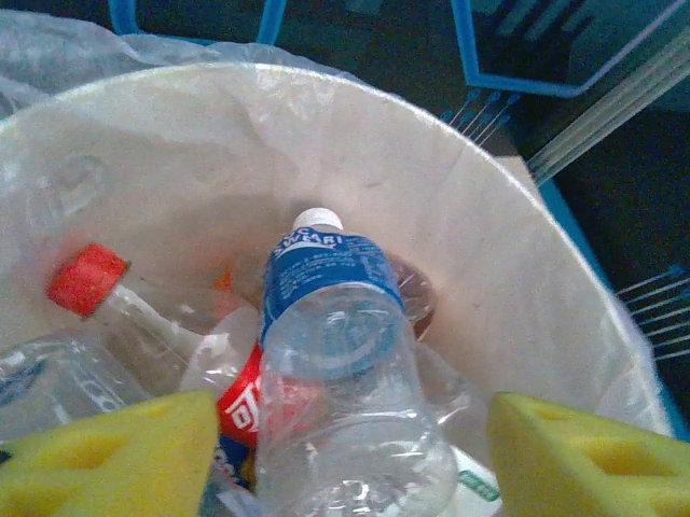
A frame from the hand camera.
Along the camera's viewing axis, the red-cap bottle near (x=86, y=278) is 6.8 inches out.
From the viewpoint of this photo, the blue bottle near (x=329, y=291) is 6.4 inches away.
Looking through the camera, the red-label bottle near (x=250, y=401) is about 7.6 inches away.
